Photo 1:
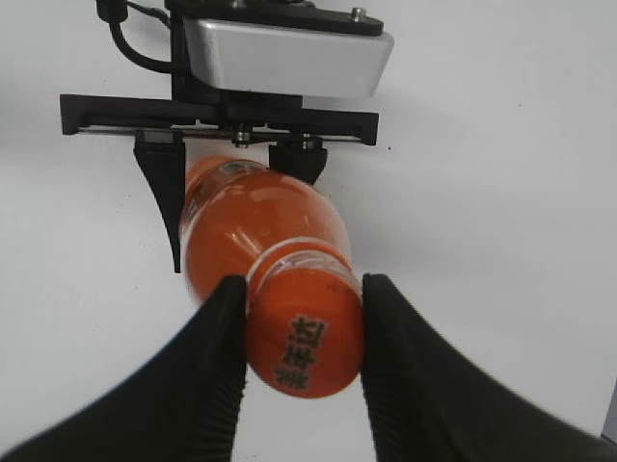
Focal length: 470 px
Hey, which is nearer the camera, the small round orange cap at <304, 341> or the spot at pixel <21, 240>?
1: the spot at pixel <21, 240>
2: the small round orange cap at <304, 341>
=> 2
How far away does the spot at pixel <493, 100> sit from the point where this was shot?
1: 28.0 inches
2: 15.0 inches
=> 2
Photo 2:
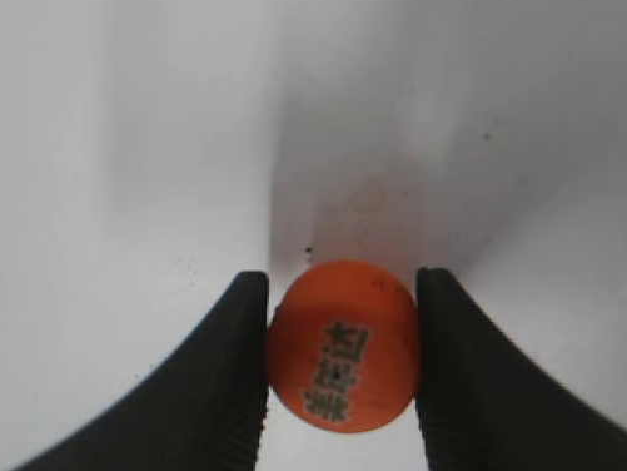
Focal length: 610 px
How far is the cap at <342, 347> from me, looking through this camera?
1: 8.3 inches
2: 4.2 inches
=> 2
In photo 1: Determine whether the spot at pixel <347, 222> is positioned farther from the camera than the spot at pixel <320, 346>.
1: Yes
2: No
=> 1
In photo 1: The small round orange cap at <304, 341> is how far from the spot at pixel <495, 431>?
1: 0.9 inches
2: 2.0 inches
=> 2
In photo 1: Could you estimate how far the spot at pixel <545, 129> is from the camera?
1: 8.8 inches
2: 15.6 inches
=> 2
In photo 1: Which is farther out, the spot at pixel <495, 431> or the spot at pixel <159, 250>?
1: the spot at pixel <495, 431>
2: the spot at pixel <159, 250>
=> 2
